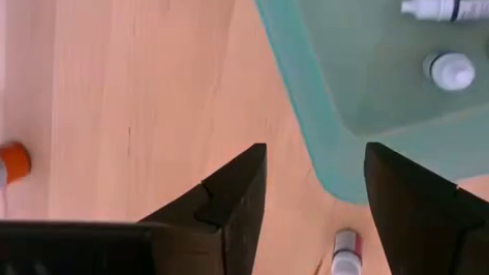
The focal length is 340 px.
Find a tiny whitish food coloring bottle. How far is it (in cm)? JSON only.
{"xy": [450, 70], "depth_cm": 15.8}
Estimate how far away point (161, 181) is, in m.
0.25
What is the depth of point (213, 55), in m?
0.22
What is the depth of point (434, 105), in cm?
19.8
